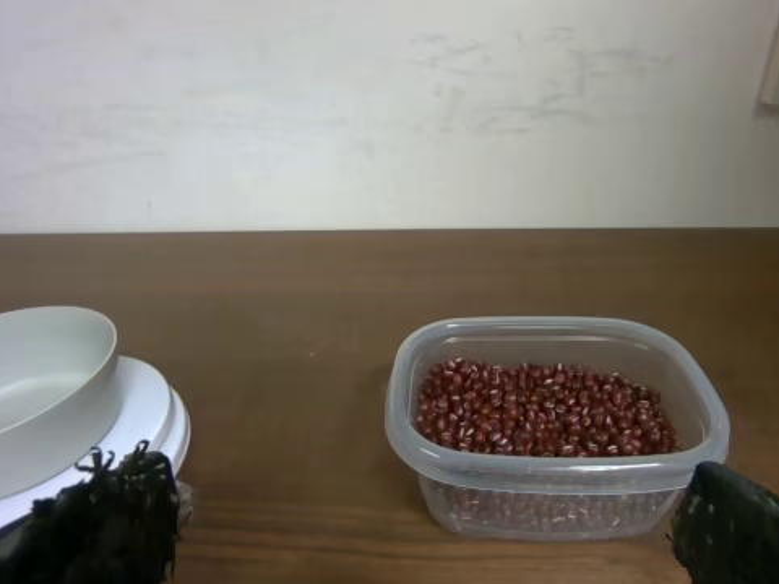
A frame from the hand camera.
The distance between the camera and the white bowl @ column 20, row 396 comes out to 32 cm.
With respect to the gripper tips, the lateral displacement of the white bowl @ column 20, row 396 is 25 cm left.
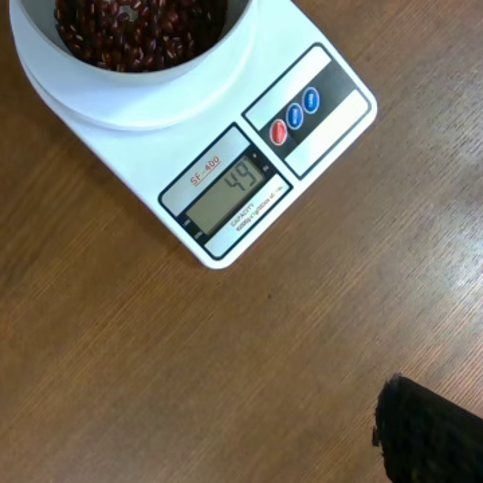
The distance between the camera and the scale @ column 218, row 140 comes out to 27 cm.
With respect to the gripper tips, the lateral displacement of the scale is 2 cm right.
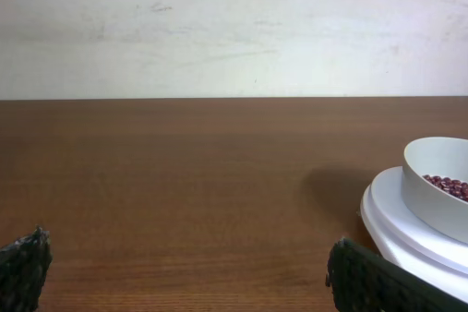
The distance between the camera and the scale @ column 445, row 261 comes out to 25 cm.
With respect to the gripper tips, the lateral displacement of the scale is 21 cm right.
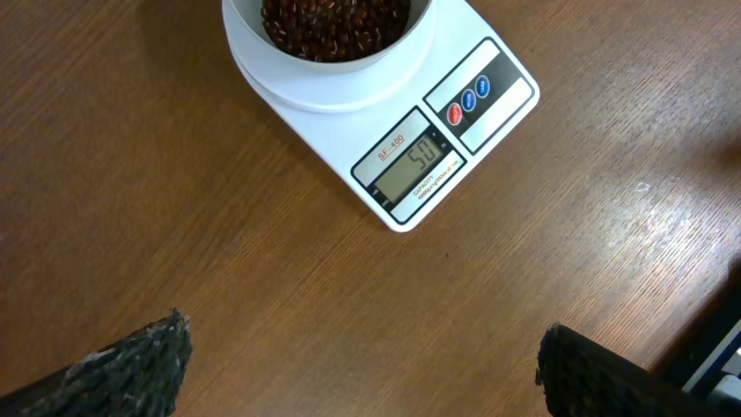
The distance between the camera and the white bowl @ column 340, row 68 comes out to 21 cm.
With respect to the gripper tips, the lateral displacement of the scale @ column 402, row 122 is 2 cm right.
